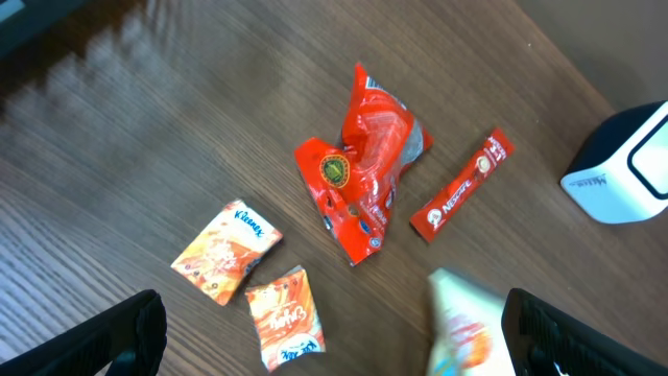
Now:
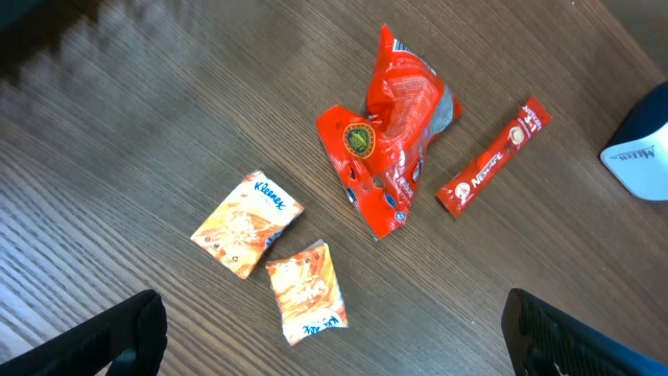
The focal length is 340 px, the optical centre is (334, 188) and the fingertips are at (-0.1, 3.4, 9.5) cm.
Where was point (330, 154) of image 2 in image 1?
[308, 183]
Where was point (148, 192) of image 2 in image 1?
[130, 221]
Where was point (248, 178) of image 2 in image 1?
[229, 206]
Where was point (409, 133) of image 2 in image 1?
[381, 164]
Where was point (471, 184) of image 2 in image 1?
[442, 210]
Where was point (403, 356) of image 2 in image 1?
out of view
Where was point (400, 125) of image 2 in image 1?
[373, 157]
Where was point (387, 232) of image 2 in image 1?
[363, 257]
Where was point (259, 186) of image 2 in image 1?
[239, 214]
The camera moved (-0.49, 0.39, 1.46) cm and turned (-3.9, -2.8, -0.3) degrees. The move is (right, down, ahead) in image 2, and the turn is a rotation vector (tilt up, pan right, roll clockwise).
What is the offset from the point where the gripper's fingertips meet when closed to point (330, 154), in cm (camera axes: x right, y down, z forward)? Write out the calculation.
Same point in image 1: (308, 183)
Lens distortion: small
With the camera's turn undone = (308, 183) rotated by (3.9, 2.8, 0.3) degrees = (325, 160)
Parallax in y = 160 - 154 = 6 px, too small to triangulate
Depth by eye ≈ 28.1 cm
Right of the camera = (x - centre x) * depth / focal length = (330 - 334) * 28.1 / 340 = -0.3 cm
Down from the camera = (y - centre y) * depth / focal length = (154 - 188) * 28.1 / 340 = -2.8 cm
Offset = (right, down, depth) - fingertips = (-0.3, -2.8, 28.1) - (-0.1, 3.4, 9.5) = (-0.2, -6.2, 18.6) cm
Between the fingers? no
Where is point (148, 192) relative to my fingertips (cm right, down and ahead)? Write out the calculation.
Same point in image 1: (130, 221)
Lens distortion: small
With the camera's turn undone = (130, 221) rotated by (3.9, 2.8, 0.3) degrees = (153, 196)
Parallax in x = 153 - 148 = 5 px, too small to triangulate
Depth by eye ≈ 26.9 cm
Right of the camera = (x - centre x) * depth / focal length = (148 - 334) * 26.9 / 340 = -14.7 cm
Down from the camera = (y - centre y) * depth / focal length = (192 - 188) * 26.9 / 340 = 0.3 cm
Offset = (right, down, depth) - fingertips = (-14.7, 0.3, 26.9) - (-0.1, 3.4, 9.5) = (-14.6, -3.1, 17.4) cm
Between the fingers? no
